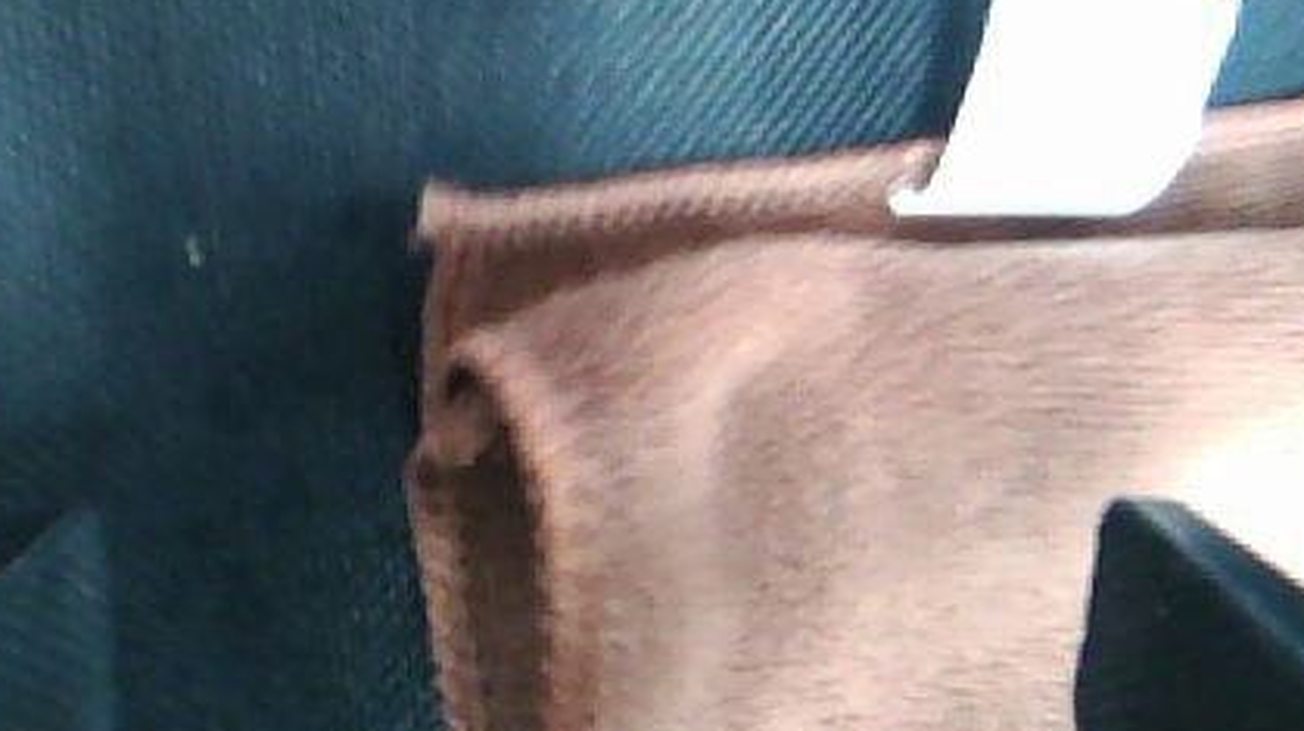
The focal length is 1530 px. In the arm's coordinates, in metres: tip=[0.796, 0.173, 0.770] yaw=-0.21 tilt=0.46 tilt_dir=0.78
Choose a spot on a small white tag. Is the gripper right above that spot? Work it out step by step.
Small white tag: pixel (1097, 63)
Spot straight below the gripper: (524, 554)
Error right in the image ≈ 0.068 m
Error up in the image ≈ 0.050 m
Image right, in the arm's axes = (cos(yaw), sin(yaw)) = (cos(-0.21), sin(-0.21)) = (0.978, -0.208)
Image up, in the arm's axes = (-sin(yaw), cos(yaw)) = (0.208, 0.978)
Move = error right × image right + error up × image up = 0.068 × (0.978, -0.208) + 0.050 × (0.208, 0.978) = (0.077, 0.035) m
Goal = tip + move = (0.796, 0.173) + (0.077, 0.035) = (0.873, 0.208) m
Distance to move = √(0.077² + 0.035²) = 0.085 m
Lined up (within 0.02 m)? 0.085 ≥ 0.02, so no
